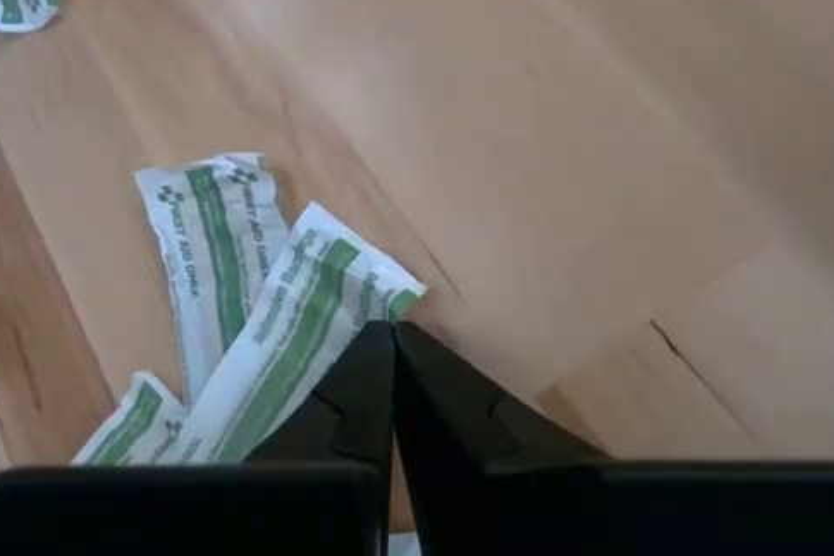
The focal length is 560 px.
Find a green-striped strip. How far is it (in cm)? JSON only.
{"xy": [202, 178], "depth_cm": 12.4}
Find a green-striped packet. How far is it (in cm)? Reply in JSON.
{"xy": [339, 286], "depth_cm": 11.0}
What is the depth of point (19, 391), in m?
0.149
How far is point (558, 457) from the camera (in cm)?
5.8
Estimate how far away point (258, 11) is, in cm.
12.5
